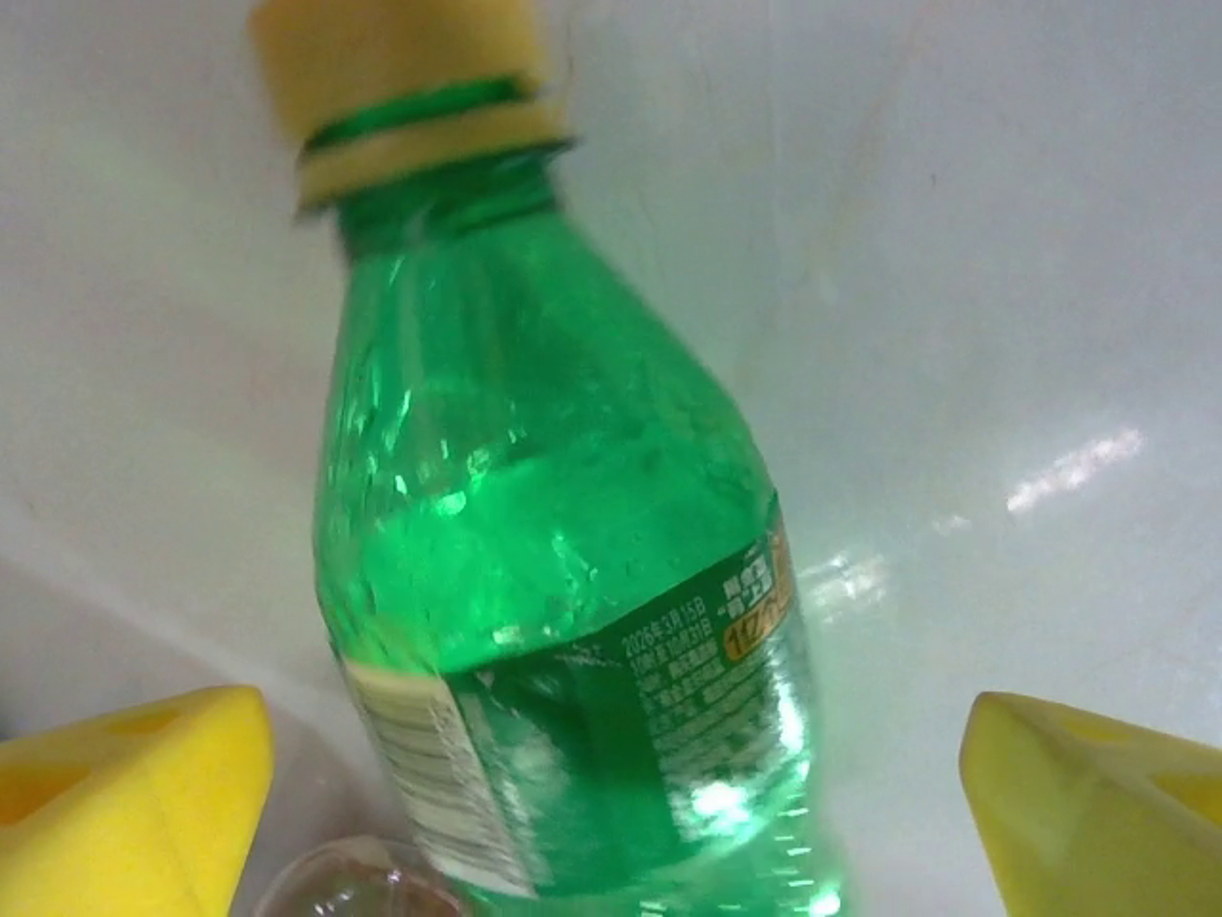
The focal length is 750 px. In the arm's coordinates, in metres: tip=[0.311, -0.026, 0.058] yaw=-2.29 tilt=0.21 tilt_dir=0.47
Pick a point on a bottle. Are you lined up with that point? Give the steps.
Bottle: at (558, 600)
Spot straight below the gripper: (618, 726)
Gap right in the image ~ -0.002 m
Gap up in the image ~ 0.027 m
Image right, in the arm's axes = (cos(yaw), sin(yaw)) = (cos(-2.29), sin(-2.29)) = (-0.659, -0.752)
Image up, in the arm's axes = (-sin(yaw), cos(yaw)) = (0.752, -0.659)
Move = gap right * image right + gap up * image up = -0.002 * (-0.659, -0.752) + 0.027 * (0.752, -0.659) = (0.022, -0.016) m
Target = tip + move = (0.311, -0.026) + (0.022, -0.016) = (0.333, -0.042) m
Distance to move = sqrt(0.022**2 + (-0.016)**2) = 0.027 m
Lined up (within 0.02 m)? 0.027 >= 0.02, so no
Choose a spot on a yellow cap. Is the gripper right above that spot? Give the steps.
Yellow cap: at (468, 37)
Spot straight below the gripper: (618, 726)
Gap right in the image ~ -0.029 m
Gap up in the image ~ 0.081 m
Image right, in the arm's axes = (cos(yaw), sin(yaw)) = (cos(-2.29), sin(-2.29)) = (-0.659, -0.752)
Image up, in the arm's axes = (-sin(yaw), cos(yaw)) = (0.752, -0.659)
Move = gap right * image right + gap up * image up = -0.029 * (-0.659, -0.752) + 0.081 * (0.752, -0.659) = (0.080, -0.032) m
Target = tip + move = (0.311, -0.026) + (0.080, -0.032) = (0.391, -0.058) m
Distance to move = sqrt(0.080**2 + (-0.032)**2) = 0.086 m
Lined up (within 0.02 m)? 0.086 >= 0.02, so no
